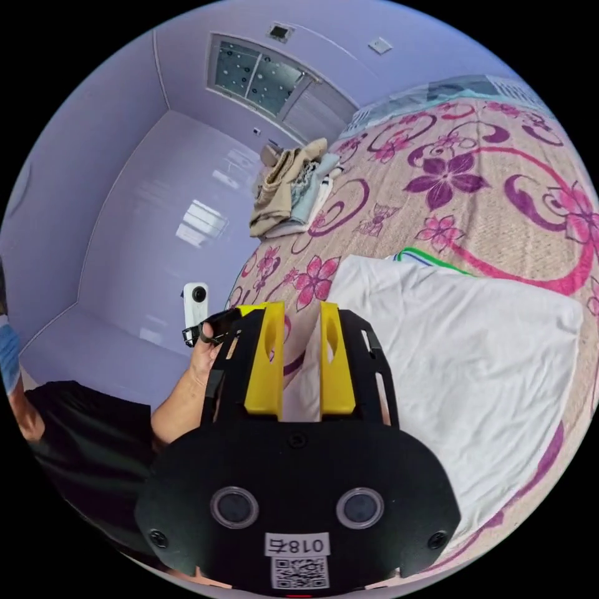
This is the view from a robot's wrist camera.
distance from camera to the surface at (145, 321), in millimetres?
It's about 1968 mm away.
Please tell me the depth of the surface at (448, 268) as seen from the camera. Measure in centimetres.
It's 13.2 cm away.
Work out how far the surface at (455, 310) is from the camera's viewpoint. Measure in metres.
Maybe 0.117 m.
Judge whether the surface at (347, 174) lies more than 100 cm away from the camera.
No
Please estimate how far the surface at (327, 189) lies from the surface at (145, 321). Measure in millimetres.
Approximately 2863 mm.
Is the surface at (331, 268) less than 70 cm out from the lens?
Yes
